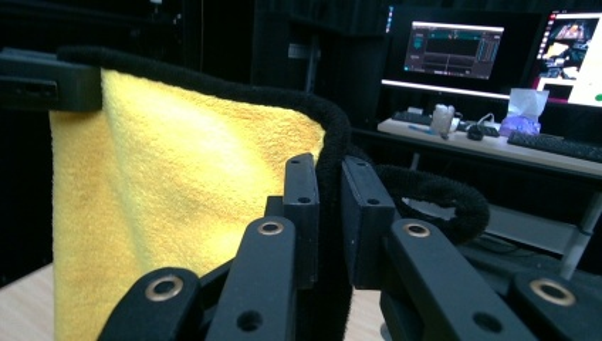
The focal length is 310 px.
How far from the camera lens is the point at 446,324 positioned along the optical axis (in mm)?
46

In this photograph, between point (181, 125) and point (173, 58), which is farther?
point (173, 58)

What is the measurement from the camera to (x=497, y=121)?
138.1cm

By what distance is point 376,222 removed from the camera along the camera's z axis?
0.242 feet

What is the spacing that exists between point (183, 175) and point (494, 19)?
5.163ft

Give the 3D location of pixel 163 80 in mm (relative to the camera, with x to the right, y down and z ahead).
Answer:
(-68, -45, 154)

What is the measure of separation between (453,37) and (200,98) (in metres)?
1.520

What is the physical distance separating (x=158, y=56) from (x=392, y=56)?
1070mm

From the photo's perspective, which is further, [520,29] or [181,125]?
[520,29]

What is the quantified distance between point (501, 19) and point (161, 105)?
1567 millimetres

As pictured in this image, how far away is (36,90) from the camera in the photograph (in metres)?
0.145

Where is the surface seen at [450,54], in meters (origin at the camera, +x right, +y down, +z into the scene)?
(0.678, -0.521, 1.384)

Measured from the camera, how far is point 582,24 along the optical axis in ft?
3.795

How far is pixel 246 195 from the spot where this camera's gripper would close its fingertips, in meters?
0.033

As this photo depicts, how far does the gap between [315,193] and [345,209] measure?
15 mm

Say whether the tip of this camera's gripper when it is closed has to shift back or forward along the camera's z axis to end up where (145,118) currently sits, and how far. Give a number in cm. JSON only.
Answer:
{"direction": "forward", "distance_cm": 3.6}

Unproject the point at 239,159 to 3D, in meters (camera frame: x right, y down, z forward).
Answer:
(-0.026, -0.004, 0.130)

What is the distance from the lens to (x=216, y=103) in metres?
0.143

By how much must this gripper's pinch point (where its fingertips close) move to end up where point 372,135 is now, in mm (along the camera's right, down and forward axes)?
(249, -130, 990)

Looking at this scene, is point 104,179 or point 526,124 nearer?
point 104,179

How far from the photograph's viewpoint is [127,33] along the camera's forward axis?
1169 mm

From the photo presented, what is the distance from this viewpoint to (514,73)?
1.305 meters

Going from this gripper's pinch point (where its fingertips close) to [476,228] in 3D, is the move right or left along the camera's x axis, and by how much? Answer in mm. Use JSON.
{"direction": "right", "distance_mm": 43}

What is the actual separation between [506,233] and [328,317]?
1.738m

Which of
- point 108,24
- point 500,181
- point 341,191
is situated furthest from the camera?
point 500,181

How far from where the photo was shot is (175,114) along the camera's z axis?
0.489 ft

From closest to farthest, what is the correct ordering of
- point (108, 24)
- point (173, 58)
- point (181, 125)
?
point (181, 125) → point (108, 24) → point (173, 58)
